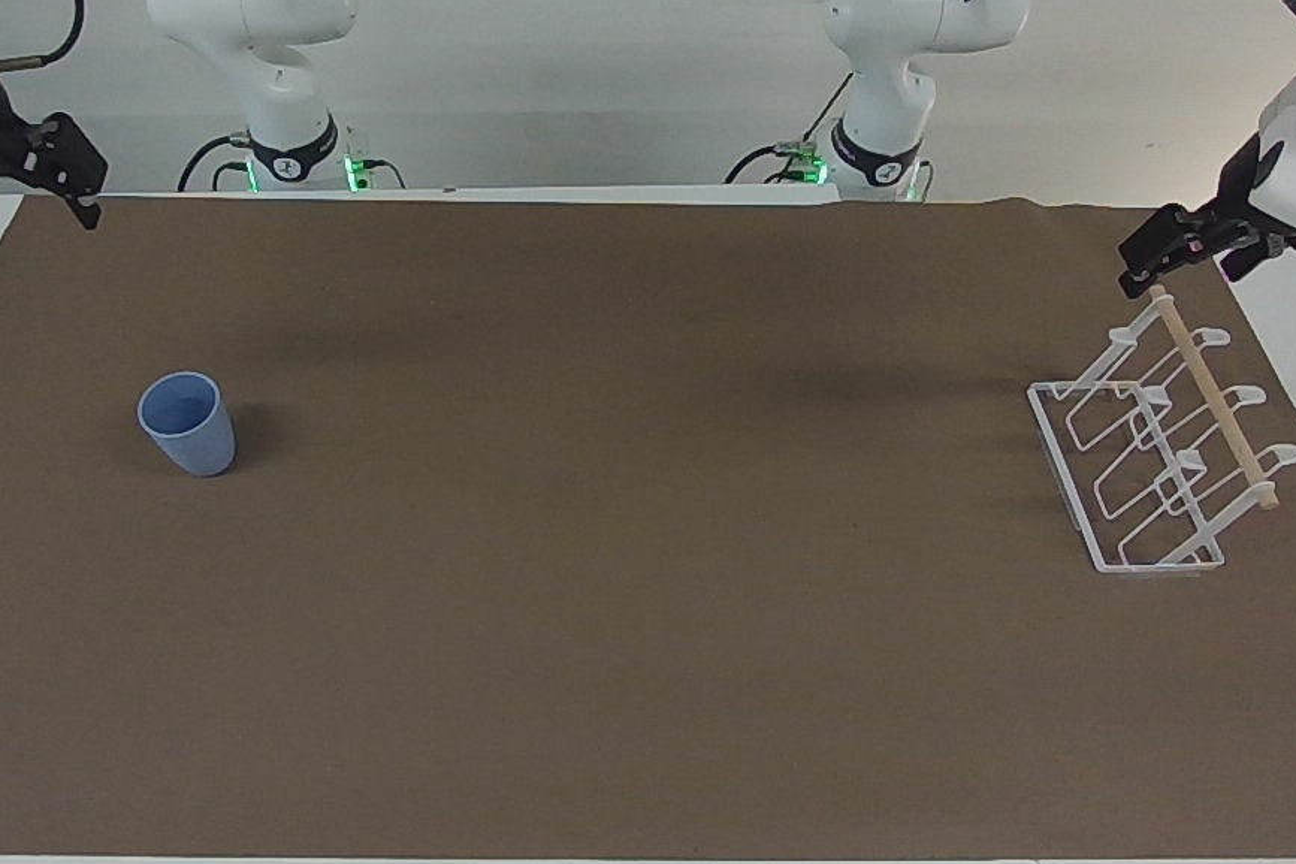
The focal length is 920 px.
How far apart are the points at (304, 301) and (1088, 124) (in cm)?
170.5
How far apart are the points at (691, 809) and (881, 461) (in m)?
0.43
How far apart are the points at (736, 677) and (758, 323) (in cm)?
43.8
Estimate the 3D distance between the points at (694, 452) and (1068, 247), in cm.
59.3
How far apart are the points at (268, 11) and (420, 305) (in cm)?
38.9
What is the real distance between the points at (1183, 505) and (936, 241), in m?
0.43
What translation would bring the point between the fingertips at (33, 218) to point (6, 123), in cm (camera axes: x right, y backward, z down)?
3.9, 9.8, -4.9
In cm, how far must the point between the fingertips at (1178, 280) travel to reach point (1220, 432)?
19.0
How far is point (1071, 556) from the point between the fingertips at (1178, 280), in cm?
32.6
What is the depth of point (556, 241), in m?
1.20
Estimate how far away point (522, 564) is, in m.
0.94
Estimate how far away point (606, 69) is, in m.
1.82
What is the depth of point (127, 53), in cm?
174.1
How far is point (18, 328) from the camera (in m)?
1.10
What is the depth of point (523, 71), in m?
1.81
